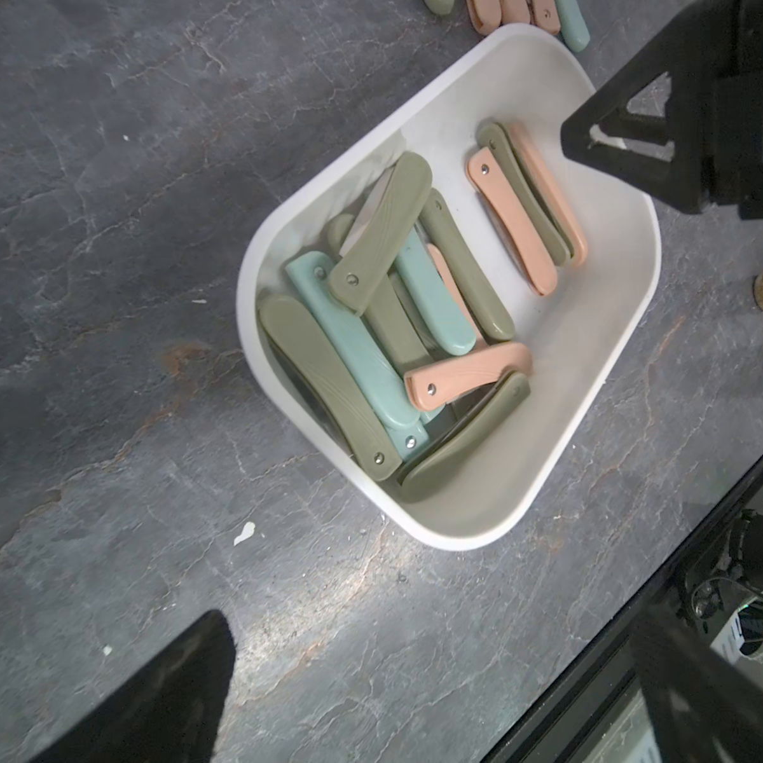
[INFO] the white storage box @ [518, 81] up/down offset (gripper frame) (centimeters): up by 12
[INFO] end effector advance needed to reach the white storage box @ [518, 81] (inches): 9
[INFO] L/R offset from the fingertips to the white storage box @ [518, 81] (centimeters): right by 5
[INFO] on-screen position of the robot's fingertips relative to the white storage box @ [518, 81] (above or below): below
